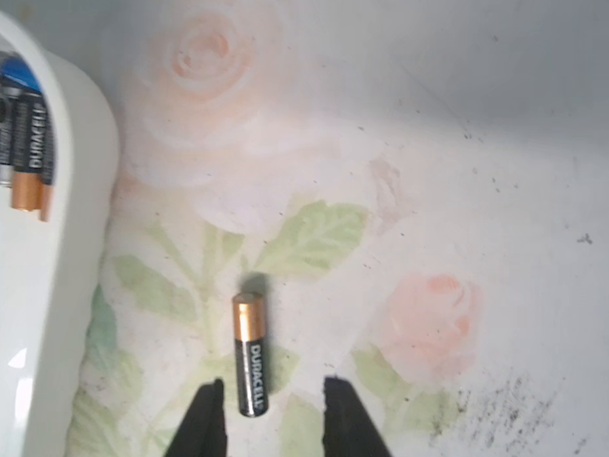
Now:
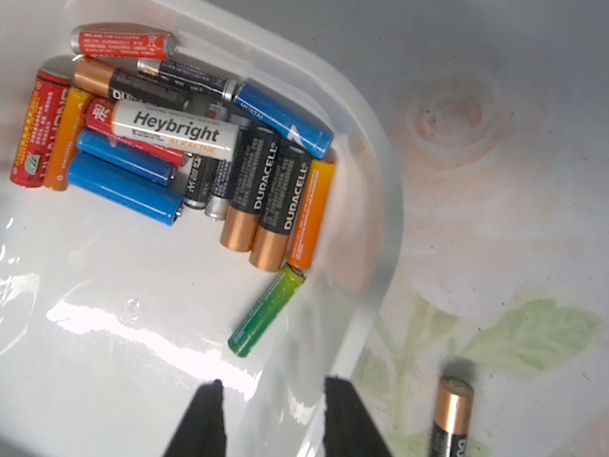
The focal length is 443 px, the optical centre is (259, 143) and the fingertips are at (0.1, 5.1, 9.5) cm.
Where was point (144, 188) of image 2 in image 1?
out of view
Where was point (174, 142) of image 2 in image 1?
out of view
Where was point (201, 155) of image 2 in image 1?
out of view
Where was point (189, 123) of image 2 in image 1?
out of view
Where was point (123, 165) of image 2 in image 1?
out of view
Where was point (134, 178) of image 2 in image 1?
out of view
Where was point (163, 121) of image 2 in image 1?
out of view
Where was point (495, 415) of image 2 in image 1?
[296, 321]
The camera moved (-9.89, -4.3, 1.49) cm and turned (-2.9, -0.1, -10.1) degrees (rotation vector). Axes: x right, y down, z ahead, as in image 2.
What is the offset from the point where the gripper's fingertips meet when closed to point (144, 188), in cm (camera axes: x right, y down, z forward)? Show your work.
Match in image 1: out of view, so can't triangulate
Depth by eye ≈ 18.9 cm
Right of the camera = (x - centre x) · depth / focal length = (144 - 259) · 18.9 / 443 = -4.9 cm
Down from the camera = (y - centre y) · depth / focal length = (188 - 143) · 18.9 / 443 = 1.9 cm
From the fingertips = (right, down, depth) - fingertips = (-4.9, 1.9, 18.9) - (0.1, 5.1, 9.5) = (-5.0, -3.2, 9.4) cm
Between the fingers? no
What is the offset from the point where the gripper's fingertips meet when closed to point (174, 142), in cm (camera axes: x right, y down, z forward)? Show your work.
Match in image 1: out of view, so can't triangulate
Depth by eye ≈ 17.6 cm
Right of the camera = (x - centre x) · depth / focal length = (174 - 259) · 17.6 / 443 = -3.4 cm
Down from the camera = (y - centre y) · depth / focal length = (142 - 143) · 17.6 / 443 = 0.0 cm
From the fingertips = (right, down, depth) - fingertips = (-3.4, 0.0, 17.6) - (0.1, 5.1, 9.5) = (-3.5, -5.1, 8.1) cm
Between the fingers? no
